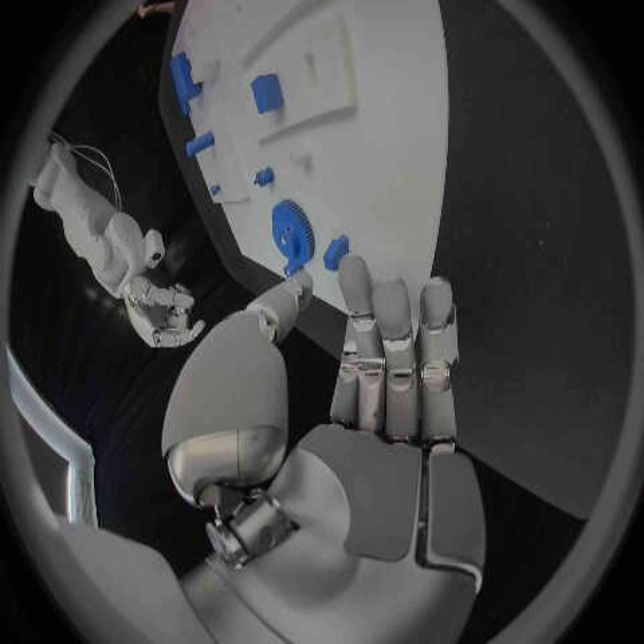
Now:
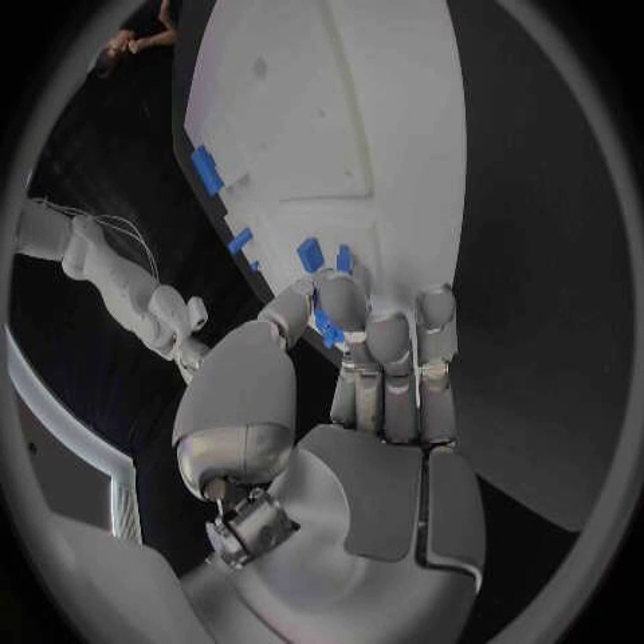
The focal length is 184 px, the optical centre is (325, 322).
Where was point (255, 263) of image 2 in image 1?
[215, 188]
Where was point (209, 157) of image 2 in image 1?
[187, 63]
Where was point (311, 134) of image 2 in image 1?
out of view
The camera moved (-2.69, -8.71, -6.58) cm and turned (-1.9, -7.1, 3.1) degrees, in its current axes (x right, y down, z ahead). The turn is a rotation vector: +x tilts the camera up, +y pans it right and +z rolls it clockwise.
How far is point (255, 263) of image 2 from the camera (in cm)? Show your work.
Match in image 1: (215, 188)
Lens distortion: too large to triangulate
Depth ≈ 31.8 cm
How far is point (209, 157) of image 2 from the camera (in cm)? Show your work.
Match in image 1: (187, 63)
Lens distortion: too large to triangulate
Depth ≈ 17.9 cm
